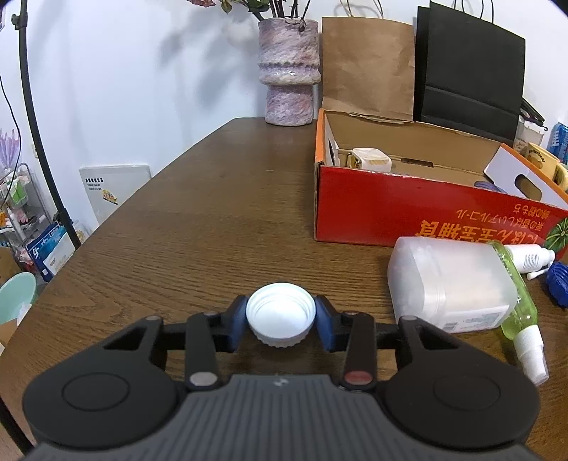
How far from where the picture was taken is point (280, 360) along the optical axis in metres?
0.14

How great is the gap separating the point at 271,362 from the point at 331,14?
673 mm

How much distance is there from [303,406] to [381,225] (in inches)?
7.04

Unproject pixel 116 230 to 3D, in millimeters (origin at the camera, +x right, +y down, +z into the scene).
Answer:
(-181, -6, 250)

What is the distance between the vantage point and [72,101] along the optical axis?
68.1 cm

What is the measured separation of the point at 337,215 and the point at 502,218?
0.16 meters

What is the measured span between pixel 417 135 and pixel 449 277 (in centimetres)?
30.7

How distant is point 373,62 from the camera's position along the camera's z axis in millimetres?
451

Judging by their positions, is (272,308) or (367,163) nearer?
(272,308)

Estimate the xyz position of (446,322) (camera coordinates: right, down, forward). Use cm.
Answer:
(9.4, 5.0, 12.5)

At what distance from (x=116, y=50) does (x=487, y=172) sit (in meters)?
1.03

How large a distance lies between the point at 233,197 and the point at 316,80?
0.36 metres

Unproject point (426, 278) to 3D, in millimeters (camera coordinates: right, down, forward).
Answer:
(83, 24, 135)

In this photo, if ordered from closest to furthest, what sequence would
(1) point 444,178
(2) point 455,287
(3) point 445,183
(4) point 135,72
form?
(2) point 455,287 < (3) point 445,183 < (1) point 444,178 < (4) point 135,72

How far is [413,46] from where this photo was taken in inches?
16.11

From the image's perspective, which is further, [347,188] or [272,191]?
[272,191]

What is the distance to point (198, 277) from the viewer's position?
0.20 meters

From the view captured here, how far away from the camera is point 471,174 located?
1.192ft

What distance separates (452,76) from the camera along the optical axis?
383 millimetres

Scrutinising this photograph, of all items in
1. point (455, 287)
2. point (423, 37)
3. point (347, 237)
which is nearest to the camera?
point (455, 287)

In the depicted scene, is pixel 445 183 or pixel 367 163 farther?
pixel 367 163

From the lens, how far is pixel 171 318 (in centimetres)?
16.6

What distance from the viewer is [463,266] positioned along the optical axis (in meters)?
0.14
